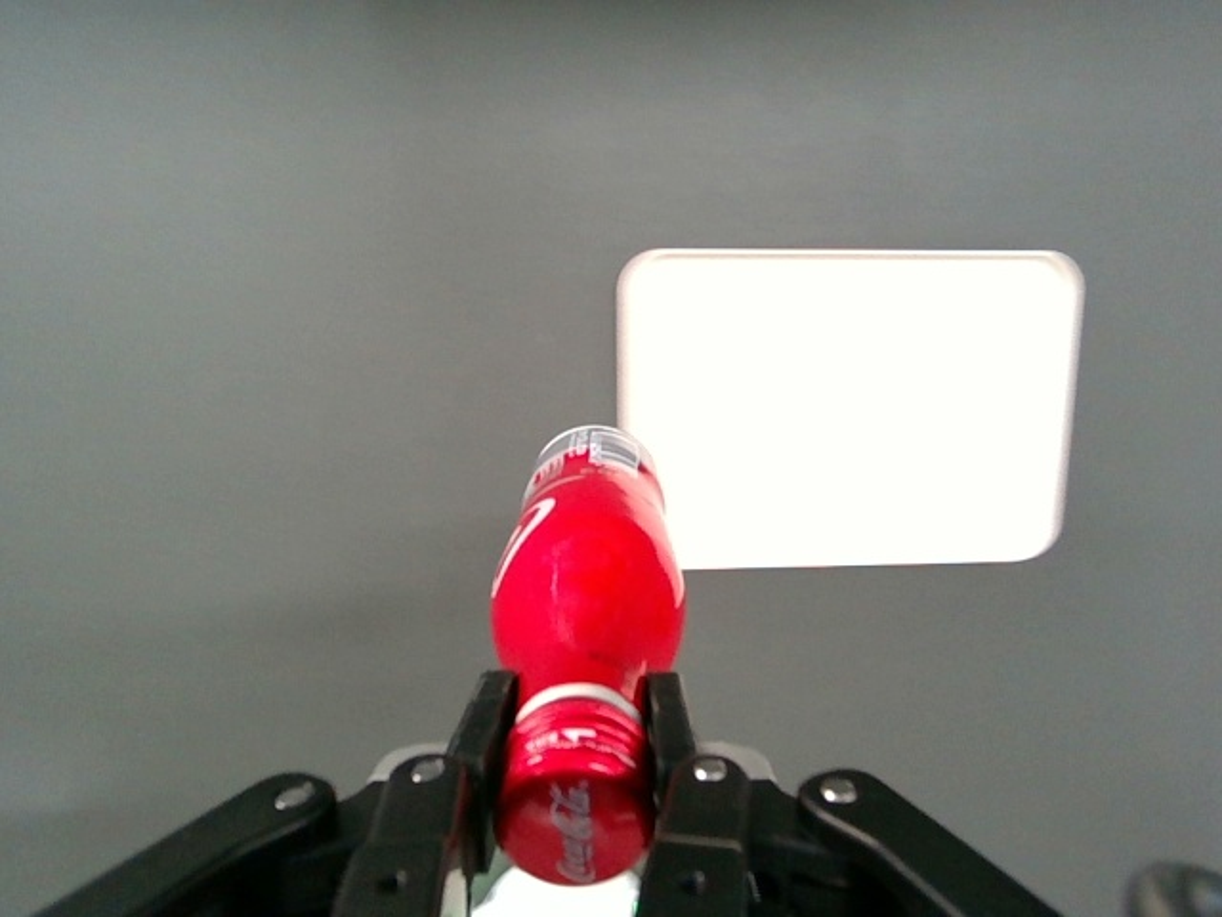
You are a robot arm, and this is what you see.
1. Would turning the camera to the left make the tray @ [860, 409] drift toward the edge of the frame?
yes
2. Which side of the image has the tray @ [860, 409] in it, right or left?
right
